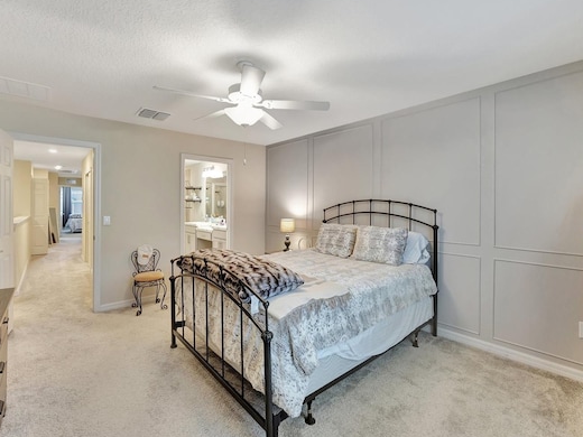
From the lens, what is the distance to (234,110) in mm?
2398

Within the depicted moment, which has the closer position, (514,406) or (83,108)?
(514,406)

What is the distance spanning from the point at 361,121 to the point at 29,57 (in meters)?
3.42

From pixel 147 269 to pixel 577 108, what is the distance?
5033 millimetres

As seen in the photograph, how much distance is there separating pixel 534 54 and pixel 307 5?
1.82 metres

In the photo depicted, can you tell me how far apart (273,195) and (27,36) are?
3876mm

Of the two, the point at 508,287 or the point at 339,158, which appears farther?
the point at 339,158

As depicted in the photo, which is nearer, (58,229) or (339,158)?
(339,158)

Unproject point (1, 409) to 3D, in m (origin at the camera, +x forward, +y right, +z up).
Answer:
(1.75, -1.71, -1.12)

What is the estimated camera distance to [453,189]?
3190mm

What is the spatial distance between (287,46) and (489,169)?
225 centimetres

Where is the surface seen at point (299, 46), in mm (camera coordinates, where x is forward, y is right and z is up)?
(2104, 59, 1228)

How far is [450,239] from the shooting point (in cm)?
324

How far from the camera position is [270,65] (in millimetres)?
2370

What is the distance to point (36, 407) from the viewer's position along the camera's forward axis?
206 cm

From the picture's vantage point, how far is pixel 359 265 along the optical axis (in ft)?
10.2

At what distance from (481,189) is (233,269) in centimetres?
254

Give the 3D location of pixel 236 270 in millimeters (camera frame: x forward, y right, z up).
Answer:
(2076, -387, -360)

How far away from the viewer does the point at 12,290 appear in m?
1.92

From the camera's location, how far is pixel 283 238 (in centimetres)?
533

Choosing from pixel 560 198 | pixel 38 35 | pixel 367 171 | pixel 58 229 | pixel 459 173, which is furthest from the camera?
pixel 58 229

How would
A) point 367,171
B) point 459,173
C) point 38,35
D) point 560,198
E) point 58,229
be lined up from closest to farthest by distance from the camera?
1. point 38,35
2. point 560,198
3. point 459,173
4. point 367,171
5. point 58,229

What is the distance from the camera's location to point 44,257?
7613mm
